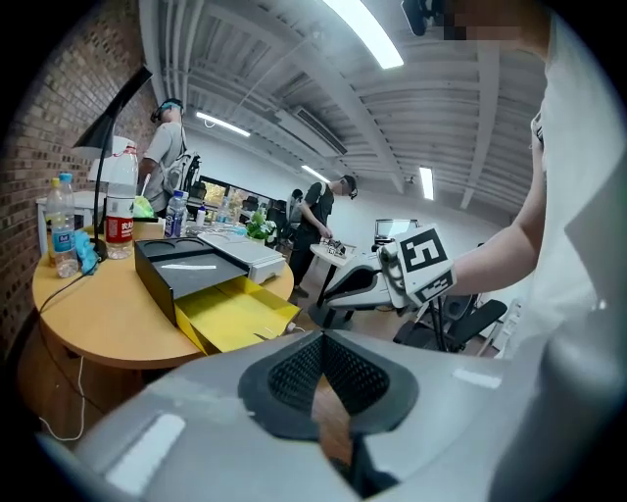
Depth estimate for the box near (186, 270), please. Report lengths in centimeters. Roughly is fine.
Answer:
26 centimeters
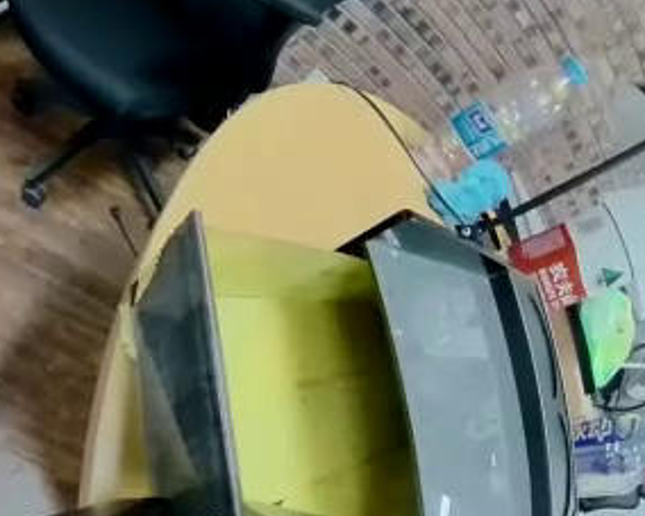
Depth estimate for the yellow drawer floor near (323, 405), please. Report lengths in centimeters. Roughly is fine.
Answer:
16 centimeters
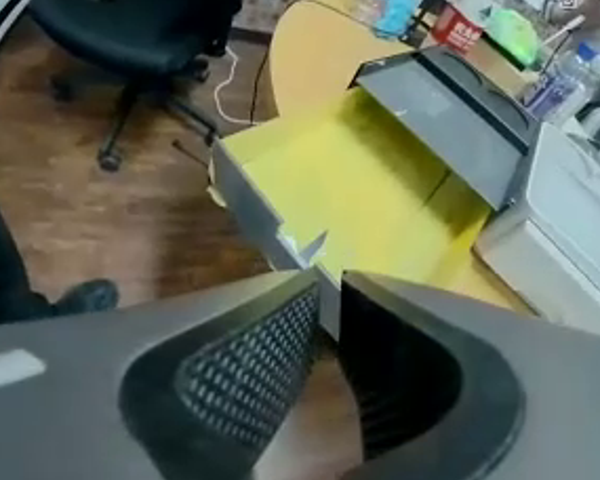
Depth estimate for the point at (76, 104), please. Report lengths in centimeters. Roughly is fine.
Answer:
100 centimeters
